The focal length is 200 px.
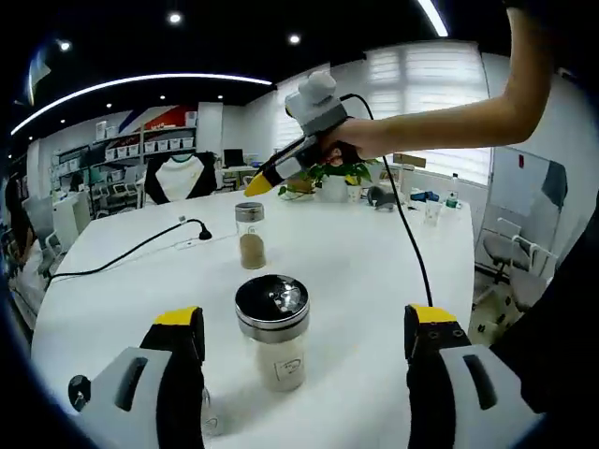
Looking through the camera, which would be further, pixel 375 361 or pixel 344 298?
pixel 344 298

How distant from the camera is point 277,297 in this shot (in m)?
0.13

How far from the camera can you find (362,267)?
0.40 m

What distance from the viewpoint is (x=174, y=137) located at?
3.77 meters

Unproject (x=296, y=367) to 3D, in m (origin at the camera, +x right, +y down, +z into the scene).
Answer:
(-0.008, 0.122, 0.133)

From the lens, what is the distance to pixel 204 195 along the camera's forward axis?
1028mm

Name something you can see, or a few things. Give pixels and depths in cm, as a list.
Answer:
- seasoning bottle (272, 328): 10.8 cm
- white table (374, 252): 46.0 cm

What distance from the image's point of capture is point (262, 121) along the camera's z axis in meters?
4.33

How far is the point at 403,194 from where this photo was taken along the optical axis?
100.8cm

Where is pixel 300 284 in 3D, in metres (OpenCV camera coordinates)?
(-0.004, 0.047, 0.144)

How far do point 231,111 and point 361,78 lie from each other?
3.97 m

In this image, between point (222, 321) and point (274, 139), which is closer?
point (222, 321)

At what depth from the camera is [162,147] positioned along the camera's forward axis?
3.56 meters

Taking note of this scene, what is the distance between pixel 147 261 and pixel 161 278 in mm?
98

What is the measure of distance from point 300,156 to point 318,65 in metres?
3.68

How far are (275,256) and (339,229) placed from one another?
248mm

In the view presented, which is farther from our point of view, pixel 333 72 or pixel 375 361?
pixel 333 72

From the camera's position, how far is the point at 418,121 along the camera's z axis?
0.601 feet
